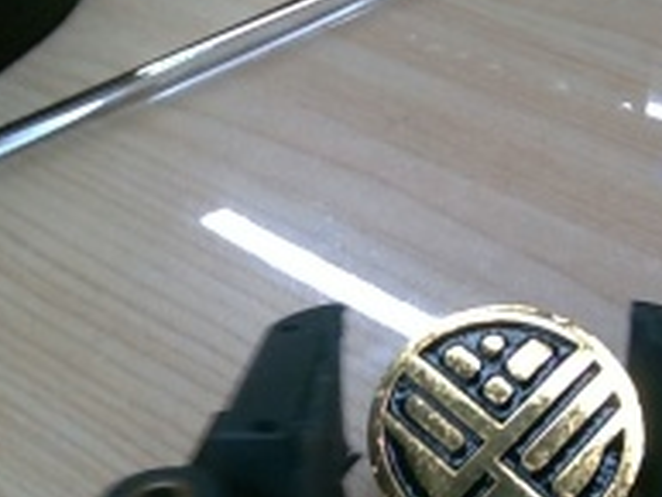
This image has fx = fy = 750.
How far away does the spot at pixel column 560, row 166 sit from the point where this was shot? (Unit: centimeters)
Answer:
Depth: 14.7cm.
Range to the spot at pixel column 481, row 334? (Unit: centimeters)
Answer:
Roughly 8.3cm from the viewpoint.
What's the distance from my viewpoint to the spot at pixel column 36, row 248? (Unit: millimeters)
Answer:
About 161mm from the camera.
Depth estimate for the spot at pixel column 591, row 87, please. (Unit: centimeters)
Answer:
Roughly 15.8cm.
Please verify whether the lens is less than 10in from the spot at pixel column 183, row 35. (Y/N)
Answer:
Y
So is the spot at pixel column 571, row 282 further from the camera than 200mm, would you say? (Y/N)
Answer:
N
